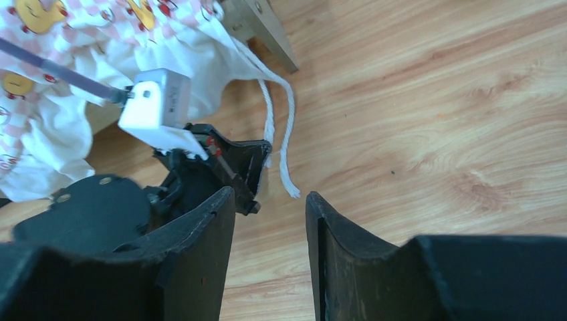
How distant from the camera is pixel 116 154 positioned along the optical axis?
47.5 centimetres

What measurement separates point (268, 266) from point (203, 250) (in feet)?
0.851

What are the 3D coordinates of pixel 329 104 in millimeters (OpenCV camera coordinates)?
(58, -64, 338)

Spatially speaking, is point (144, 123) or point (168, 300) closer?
point (168, 300)

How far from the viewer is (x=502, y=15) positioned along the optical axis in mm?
281

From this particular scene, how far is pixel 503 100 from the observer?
0.878 ft

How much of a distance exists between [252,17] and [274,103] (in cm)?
12.3

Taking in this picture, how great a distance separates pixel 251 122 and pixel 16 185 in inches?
13.57

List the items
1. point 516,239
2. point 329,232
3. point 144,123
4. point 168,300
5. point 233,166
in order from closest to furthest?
point 516,239 → point 168,300 → point 329,232 → point 144,123 → point 233,166

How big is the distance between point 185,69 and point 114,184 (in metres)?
0.158

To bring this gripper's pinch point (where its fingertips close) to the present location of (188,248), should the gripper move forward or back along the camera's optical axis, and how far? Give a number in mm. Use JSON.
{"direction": "back", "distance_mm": 73}

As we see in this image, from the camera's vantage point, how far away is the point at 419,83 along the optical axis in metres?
0.301

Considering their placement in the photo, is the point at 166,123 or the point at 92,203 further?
the point at 166,123

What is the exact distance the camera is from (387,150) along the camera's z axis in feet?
0.990

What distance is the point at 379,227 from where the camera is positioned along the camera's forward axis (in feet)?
0.955

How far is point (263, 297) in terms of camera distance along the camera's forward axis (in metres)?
0.327

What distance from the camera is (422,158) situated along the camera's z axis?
287 millimetres

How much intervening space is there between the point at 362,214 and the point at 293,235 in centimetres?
8.1

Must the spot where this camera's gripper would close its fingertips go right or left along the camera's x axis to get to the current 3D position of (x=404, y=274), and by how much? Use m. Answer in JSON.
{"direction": "right", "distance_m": 0.022}

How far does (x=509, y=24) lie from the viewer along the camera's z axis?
277 mm

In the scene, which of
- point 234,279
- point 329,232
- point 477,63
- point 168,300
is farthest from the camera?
point 234,279

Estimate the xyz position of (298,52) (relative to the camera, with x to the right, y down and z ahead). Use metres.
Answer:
(0.023, -0.137, 0.368)

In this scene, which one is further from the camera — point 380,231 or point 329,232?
point 380,231

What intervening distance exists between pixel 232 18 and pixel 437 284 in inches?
11.50

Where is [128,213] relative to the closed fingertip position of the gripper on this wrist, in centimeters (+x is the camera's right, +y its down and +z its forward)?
(-7.6, 1.1, 0.4)

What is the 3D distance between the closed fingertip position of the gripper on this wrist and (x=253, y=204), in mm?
131

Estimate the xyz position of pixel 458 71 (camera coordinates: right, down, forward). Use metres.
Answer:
(0.180, -0.089, 0.288)
